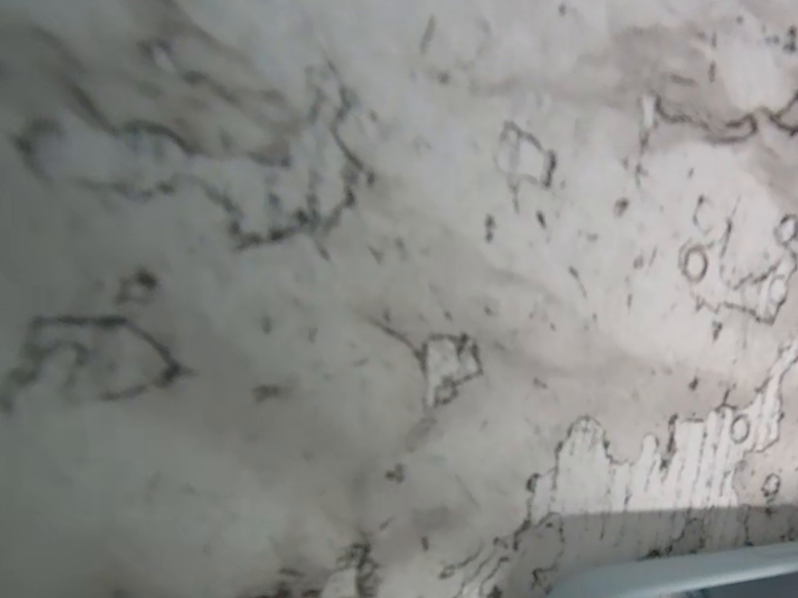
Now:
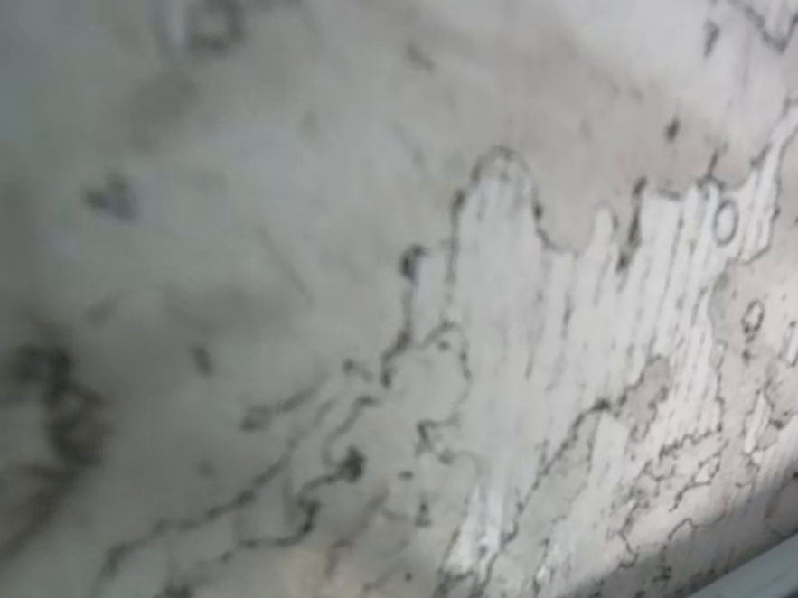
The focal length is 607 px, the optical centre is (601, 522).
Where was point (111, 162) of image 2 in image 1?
[396, 456]
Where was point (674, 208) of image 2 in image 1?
[698, 425]
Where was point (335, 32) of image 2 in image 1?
[496, 380]
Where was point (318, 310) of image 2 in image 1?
[479, 510]
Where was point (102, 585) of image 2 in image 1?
out of view
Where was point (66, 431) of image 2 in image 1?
[361, 579]
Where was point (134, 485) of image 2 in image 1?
out of view
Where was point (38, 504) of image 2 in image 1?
out of view
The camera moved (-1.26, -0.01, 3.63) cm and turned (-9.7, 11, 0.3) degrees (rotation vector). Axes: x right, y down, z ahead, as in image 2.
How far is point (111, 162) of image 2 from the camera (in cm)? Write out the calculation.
In image 1: (396, 456)
Lens distortion: small, but non-square pixels can throw off triangulation
Estimated depth ≈ 4.0 cm
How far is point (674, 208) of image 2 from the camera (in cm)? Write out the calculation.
In image 1: (698, 425)
Lens distortion: small, but non-square pixels can throw off triangulation
Estimated depth ≈ 7.4 cm
